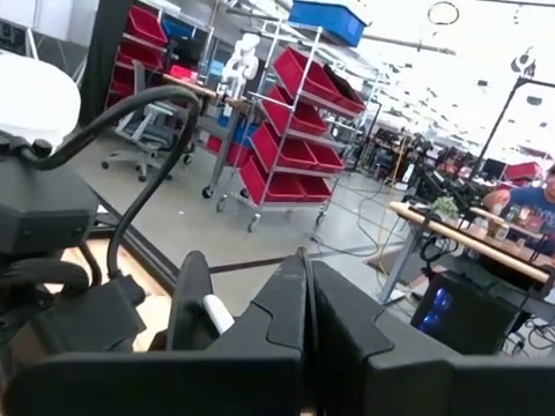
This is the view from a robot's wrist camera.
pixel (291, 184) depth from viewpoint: 11.7 feet
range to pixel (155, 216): 9.4 feet
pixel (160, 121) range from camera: 12.0 feet
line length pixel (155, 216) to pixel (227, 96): 4.3 feet
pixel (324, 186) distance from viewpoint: 12.7 feet
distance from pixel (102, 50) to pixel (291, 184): 8.6 feet
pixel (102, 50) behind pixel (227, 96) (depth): 2.1 feet
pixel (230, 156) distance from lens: 11.9 feet
